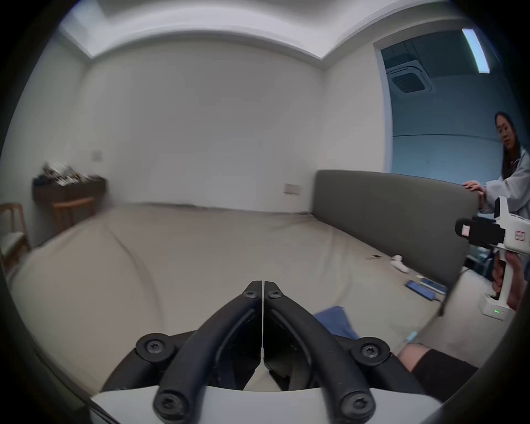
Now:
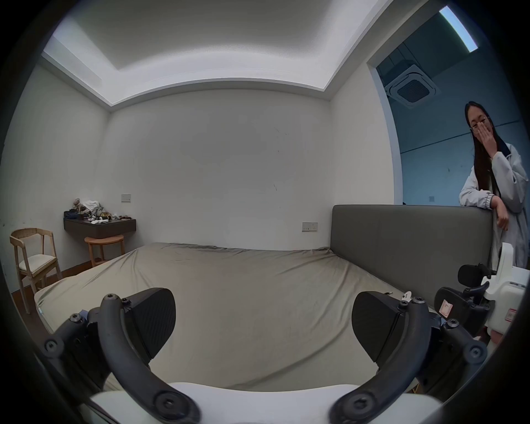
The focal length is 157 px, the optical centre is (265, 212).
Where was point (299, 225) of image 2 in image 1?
[282, 187]
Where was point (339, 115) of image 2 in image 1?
[333, 85]
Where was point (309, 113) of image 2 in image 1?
[303, 78]
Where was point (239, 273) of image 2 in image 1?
[223, 230]
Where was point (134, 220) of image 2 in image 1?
[105, 180]
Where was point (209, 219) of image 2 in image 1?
[187, 175]
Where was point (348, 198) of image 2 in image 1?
[334, 164]
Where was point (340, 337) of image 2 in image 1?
[347, 293]
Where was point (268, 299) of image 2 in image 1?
[261, 255]
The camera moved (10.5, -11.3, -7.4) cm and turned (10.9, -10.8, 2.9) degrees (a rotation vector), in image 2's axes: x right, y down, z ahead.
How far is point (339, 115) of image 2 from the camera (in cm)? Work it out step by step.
In image 1: (333, 85)
Lens distortion: too large to triangulate
Depth by eye ≈ 144.3 cm
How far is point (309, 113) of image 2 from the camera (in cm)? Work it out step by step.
In image 1: (303, 78)
Lens distortion: too large to triangulate
Depth by eye ≈ 157.4 cm
